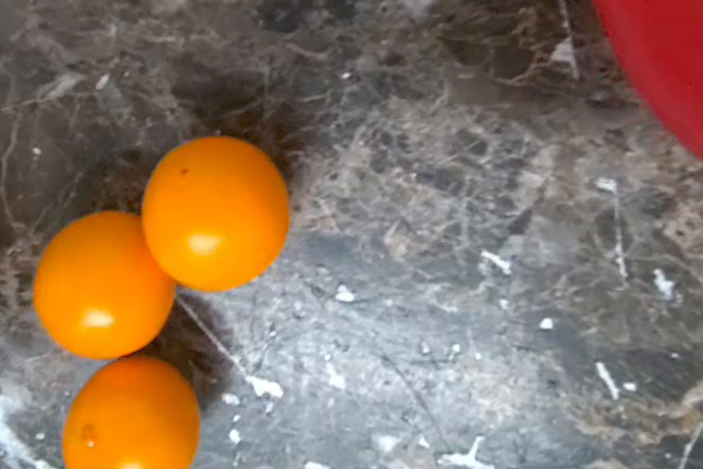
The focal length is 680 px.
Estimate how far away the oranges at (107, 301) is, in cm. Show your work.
Real size ≈ 3.2 cm
Edge pixels: (66, 227), (135, 351)
Size in pixels = √((135 − 66)² + (351 − 227)²) = 142 px
Depth = focal length × real size ÷ size in pixels = 680 × 3.2 ÷ 142 = 15.3 cm
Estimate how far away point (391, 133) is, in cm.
16.9
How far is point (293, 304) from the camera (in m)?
0.18
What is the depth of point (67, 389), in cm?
19.3
